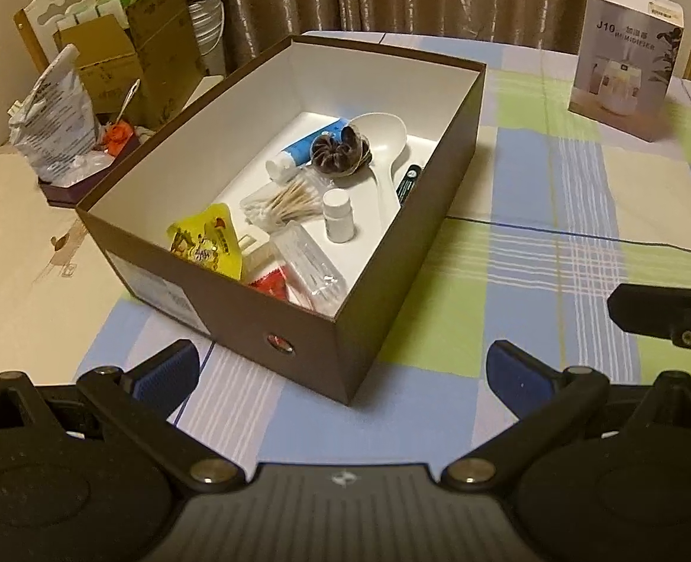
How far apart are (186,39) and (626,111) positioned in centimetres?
130.6

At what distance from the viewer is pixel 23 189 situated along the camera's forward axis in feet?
3.345

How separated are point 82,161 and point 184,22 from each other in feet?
2.033

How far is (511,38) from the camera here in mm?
1414

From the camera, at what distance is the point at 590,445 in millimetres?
63

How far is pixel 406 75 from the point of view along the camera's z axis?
459mm

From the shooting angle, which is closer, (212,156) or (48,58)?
(212,156)

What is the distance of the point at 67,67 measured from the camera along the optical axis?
0.846 meters

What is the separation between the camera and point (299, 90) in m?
0.542

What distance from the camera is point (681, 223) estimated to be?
0.402 m

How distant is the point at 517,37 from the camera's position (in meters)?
1.404

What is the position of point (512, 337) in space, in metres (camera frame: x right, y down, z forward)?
(0.139, 0.049, 0.347)

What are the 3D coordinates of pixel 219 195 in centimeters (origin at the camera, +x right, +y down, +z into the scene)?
(-14.4, -9.6, 47.8)

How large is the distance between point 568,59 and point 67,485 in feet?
2.817

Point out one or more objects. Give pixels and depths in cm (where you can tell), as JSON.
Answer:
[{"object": "dark ruffled hair tie", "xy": [337, 148]}, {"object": "white plastic rice spoon", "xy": [382, 144], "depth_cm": 49.0}, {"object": "yellow snack pouch", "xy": [204, 245], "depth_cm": 36.0}, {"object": "slim black pen-like stick", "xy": [407, 181]}, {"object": "blue-and-white tube", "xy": [292, 153], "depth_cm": 47.7}, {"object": "clear plastic case", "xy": [307, 263]}]

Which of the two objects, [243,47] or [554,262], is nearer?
[554,262]

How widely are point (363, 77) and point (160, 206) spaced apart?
28.1 cm

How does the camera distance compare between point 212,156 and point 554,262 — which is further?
point 212,156
